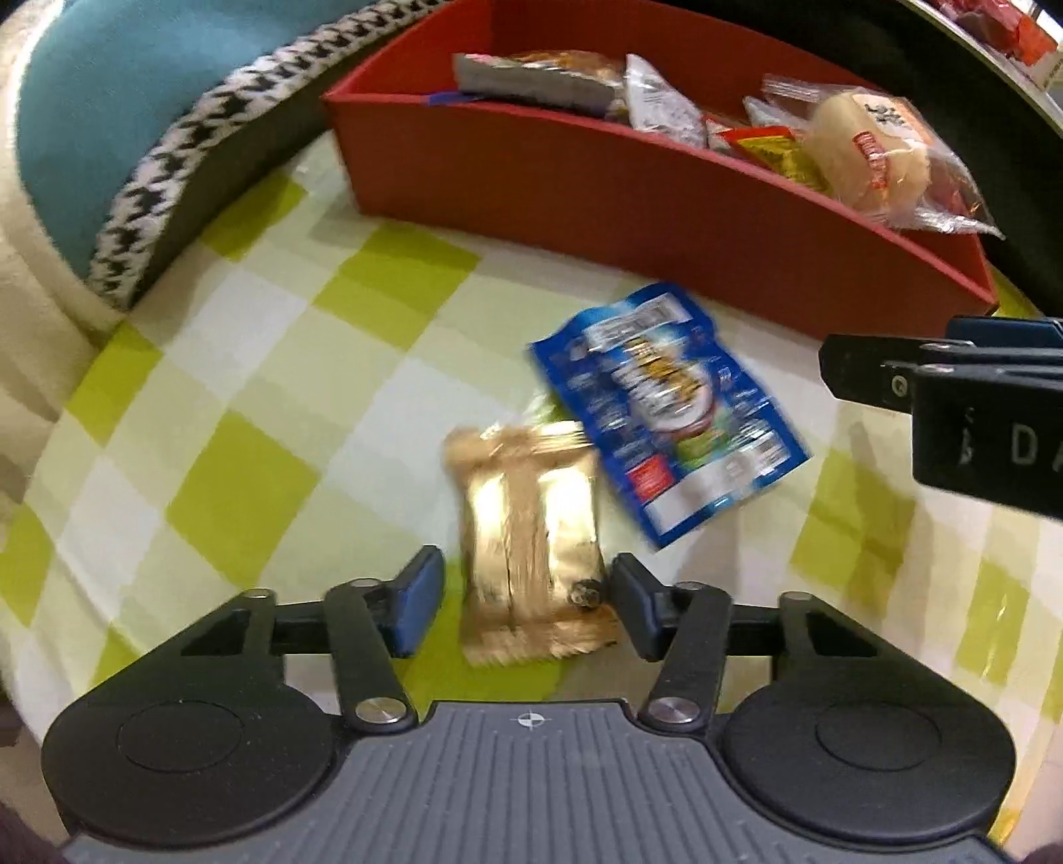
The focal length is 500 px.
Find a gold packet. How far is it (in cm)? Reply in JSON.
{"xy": [529, 532], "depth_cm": 15.6}
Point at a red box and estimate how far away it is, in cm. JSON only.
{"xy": [596, 190], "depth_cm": 16.2}
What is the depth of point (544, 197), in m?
0.17
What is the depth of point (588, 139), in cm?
14.2
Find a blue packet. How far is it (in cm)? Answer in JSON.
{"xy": [688, 436], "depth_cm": 16.3}
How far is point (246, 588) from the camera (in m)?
0.16
